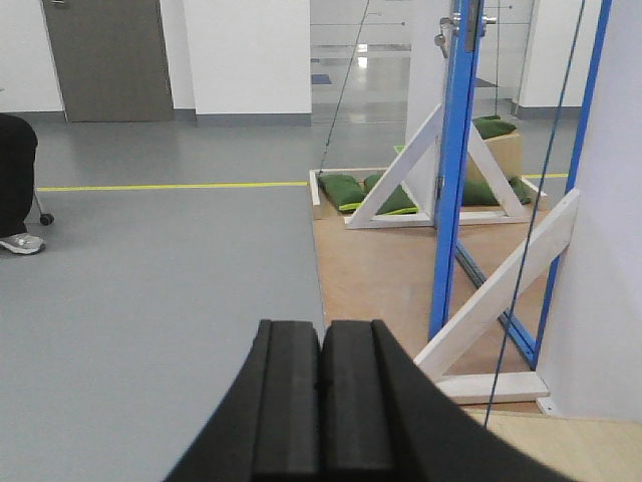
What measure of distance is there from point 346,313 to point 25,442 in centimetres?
98.4

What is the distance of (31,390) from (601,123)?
5.318 feet

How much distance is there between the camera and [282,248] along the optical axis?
221.4cm

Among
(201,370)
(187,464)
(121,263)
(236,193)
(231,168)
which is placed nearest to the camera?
(187,464)

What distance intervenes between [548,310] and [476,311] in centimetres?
21.4

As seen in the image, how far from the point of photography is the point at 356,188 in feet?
8.600

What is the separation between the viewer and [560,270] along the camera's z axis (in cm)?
125.4

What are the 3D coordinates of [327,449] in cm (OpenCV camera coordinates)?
(0.1, 3.6, 7.9)

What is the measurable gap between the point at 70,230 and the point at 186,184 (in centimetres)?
76.6

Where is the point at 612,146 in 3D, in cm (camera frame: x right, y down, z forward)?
(60.3, -16.3, 103.7)

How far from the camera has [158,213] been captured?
259.1 cm

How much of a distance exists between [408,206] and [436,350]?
4.063ft

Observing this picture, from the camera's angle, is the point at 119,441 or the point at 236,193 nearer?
the point at 119,441

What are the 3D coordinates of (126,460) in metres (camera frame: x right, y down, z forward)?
(-0.467, 0.568, 1.205)

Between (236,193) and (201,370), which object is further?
(236,193)

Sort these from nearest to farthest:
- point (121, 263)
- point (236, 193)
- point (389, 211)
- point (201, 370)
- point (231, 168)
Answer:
point (201, 370) < point (121, 263) < point (389, 211) < point (236, 193) < point (231, 168)

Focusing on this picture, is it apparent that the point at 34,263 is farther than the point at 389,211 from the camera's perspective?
No

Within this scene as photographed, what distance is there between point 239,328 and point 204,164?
1938 millimetres

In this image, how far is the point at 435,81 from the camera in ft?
7.217

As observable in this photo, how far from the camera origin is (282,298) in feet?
6.052

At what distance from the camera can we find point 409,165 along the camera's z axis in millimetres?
2232

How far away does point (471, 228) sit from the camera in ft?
7.698

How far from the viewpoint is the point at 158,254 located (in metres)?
2.174
